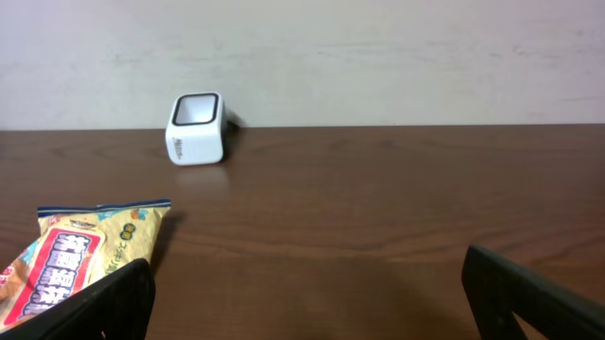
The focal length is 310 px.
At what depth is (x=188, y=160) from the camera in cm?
49.0

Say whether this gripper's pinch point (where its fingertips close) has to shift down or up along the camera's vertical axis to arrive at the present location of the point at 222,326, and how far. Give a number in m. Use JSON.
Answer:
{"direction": "down", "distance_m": 0.100}

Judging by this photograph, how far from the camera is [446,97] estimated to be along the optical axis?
55.2 cm

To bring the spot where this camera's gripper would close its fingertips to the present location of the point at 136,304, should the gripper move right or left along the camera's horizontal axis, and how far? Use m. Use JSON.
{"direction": "left", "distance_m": 0.046}

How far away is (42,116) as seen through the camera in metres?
0.67

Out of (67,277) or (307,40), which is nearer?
(67,277)

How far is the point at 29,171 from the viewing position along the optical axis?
513mm

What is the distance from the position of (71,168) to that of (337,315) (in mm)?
505

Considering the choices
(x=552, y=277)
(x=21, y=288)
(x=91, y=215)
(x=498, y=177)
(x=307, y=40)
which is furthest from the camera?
(x=307, y=40)

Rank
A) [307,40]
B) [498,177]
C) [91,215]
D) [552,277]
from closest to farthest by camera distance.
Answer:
[552,277]
[91,215]
[498,177]
[307,40]

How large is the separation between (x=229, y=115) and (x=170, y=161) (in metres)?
0.15

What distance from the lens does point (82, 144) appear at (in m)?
0.59

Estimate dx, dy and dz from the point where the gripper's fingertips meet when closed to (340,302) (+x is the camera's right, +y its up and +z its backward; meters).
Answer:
(0.037, -0.085, -0.179)

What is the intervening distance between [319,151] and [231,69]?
0.23 metres

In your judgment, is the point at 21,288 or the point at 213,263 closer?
the point at 21,288

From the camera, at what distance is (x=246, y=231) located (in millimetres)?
360

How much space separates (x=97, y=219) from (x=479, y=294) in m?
0.36

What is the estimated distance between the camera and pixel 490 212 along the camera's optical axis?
36.7 cm

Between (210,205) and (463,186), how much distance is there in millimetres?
341

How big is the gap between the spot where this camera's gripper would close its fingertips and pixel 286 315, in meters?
0.20

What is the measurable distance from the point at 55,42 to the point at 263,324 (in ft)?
2.15

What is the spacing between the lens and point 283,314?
267 mm

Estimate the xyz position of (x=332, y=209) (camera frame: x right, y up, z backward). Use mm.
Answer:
(41, -51, -387)

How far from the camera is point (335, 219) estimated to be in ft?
1.21

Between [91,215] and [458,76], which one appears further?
[458,76]

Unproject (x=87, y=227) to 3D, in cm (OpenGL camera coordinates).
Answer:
(-21.7, -6.0, -31.1)

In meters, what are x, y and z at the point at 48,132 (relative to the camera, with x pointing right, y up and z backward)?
(-0.546, 0.079, -0.661)
